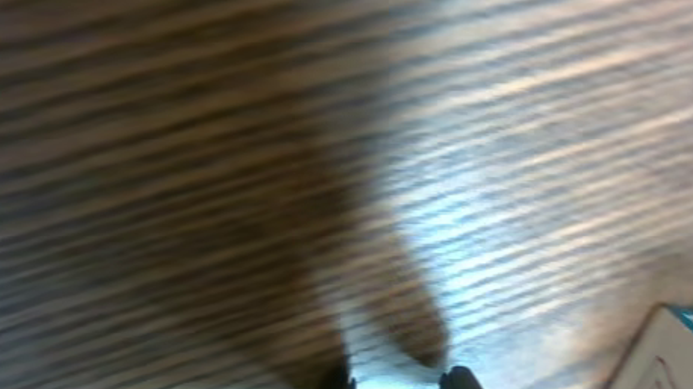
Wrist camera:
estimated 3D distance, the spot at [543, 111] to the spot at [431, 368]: 55 mm
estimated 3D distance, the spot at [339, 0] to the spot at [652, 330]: 95 mm
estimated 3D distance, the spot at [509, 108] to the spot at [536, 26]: 13 mm
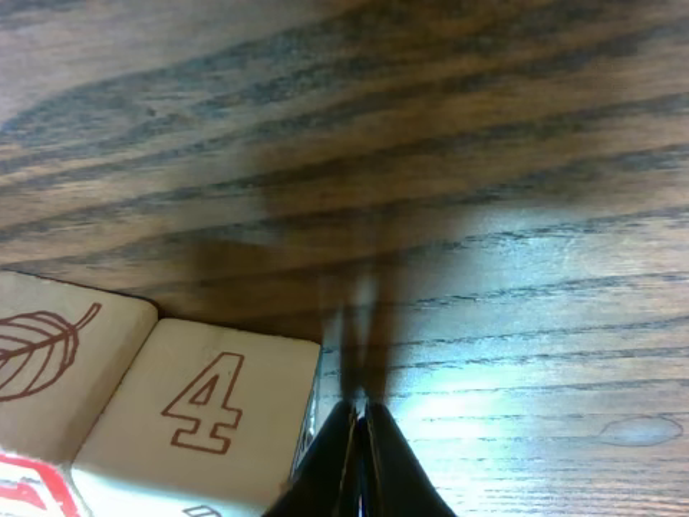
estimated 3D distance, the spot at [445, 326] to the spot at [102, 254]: 60 mm
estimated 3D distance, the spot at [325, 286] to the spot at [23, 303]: 53 mm
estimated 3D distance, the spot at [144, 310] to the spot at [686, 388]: 99 mm
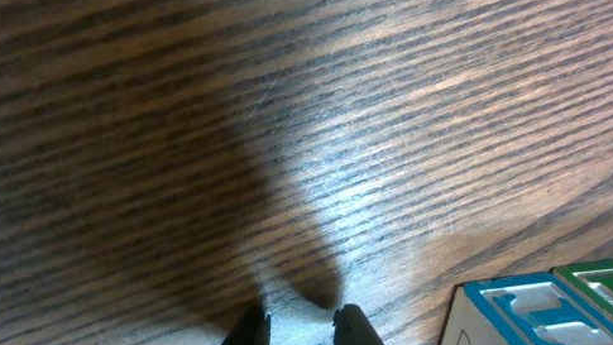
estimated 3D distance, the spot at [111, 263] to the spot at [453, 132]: 74 mm
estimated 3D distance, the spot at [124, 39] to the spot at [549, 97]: 85 mm
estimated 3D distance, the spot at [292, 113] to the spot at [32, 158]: 45 mm
